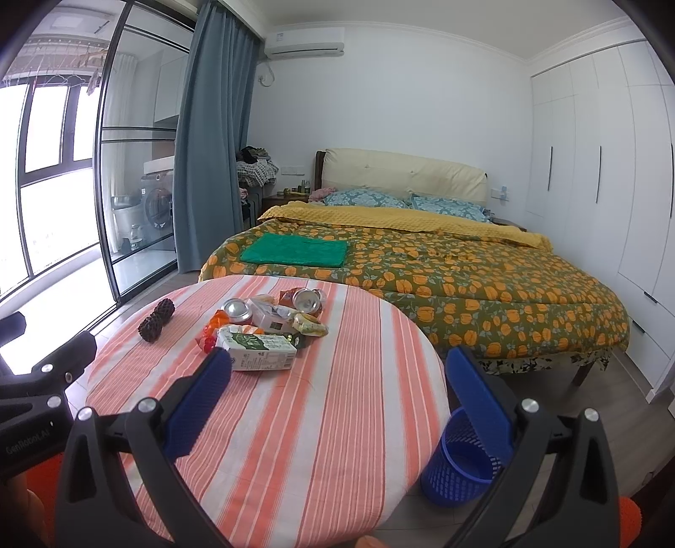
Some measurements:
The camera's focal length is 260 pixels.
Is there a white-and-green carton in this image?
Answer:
Yes
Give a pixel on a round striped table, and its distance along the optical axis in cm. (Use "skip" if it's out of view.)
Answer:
(303, 422), 30.9cm
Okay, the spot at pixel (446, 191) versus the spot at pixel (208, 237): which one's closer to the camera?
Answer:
Closer: the spot at pixel (208, 237)
